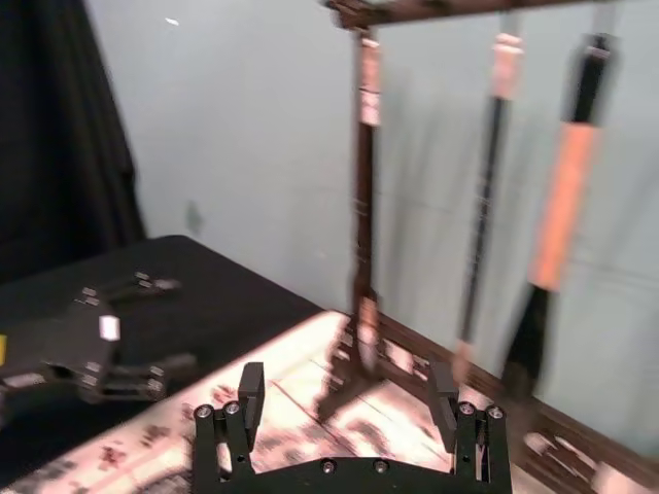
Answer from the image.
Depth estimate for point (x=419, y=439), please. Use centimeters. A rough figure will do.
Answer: Maybe 36cm.
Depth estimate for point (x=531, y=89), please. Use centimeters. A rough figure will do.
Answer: The depth is 29cm.
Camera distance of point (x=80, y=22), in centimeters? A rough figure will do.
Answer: 75cm or so.
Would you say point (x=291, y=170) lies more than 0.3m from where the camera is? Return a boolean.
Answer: true
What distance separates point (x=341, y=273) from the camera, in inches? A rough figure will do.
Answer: Maybe 19in.
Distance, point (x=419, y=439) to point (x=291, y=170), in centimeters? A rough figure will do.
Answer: About 32cm.
